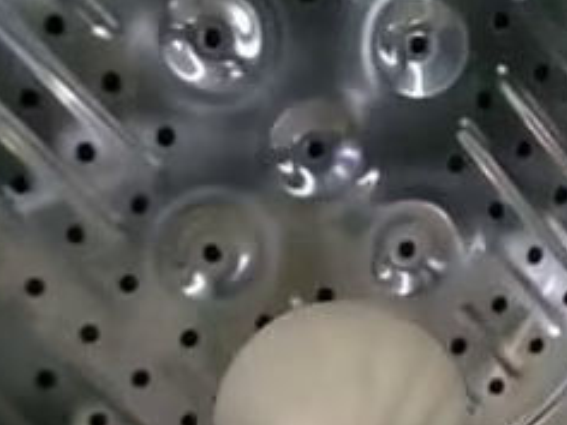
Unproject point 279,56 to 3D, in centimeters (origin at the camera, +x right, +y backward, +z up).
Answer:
(-0.1, -27.6, 5.4)

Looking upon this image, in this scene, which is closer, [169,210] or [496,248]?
[169,210]

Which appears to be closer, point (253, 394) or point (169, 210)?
point (253, 394)

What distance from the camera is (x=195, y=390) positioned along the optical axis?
0.293 m

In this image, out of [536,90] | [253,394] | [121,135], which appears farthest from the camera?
[536,90]

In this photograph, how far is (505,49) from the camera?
290 millimetres

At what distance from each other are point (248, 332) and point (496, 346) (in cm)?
10.1

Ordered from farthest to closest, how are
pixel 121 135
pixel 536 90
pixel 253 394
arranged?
pixel 536 90 → pixel 121 135 → pixel 253 394

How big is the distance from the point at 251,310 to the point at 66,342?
2.66 inches

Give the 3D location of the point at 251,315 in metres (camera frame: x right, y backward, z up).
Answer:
(-0.012, -0.292, -0.039)

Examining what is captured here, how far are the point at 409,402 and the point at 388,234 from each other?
87 millimetres

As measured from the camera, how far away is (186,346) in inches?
11.41

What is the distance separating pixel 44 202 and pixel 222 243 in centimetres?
6.3

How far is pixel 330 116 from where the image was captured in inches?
11.18

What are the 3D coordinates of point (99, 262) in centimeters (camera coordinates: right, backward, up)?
(-6.5, -27.8, -1.8)

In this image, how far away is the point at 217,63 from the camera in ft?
0.895

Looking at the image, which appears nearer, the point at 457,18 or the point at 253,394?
the point at 253,394

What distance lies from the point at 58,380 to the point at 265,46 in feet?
0.459

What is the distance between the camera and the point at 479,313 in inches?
12.16

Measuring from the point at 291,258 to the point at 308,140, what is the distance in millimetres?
44

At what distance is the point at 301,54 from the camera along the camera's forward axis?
27.8cm

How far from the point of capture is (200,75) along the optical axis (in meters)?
0.273

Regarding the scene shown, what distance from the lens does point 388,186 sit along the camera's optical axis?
0.293 metres
